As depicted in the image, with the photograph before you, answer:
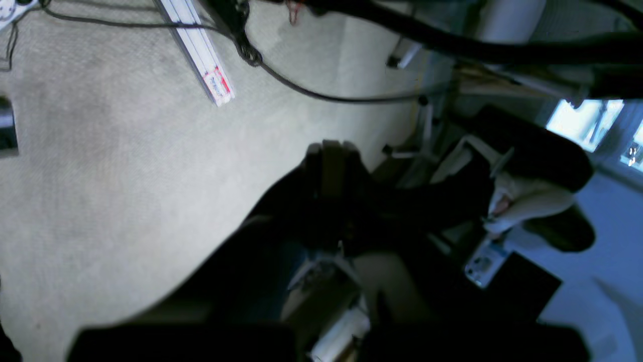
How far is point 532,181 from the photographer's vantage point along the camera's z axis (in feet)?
4.420

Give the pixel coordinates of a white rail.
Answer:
(198,50)
